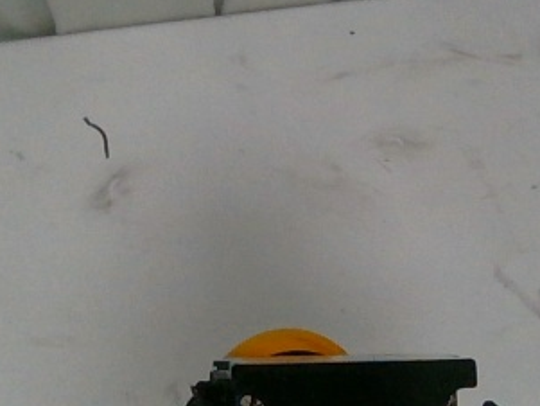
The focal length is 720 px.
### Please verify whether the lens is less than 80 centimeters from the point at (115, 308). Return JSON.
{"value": true}

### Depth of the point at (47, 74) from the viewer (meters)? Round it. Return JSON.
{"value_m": 0.46}

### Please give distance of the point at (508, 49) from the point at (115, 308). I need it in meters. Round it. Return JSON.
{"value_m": 0.31}

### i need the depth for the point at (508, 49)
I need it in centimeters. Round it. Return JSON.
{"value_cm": 48}

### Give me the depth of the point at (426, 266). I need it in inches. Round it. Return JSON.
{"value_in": 15}

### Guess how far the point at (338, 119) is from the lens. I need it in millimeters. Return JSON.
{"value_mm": 447}

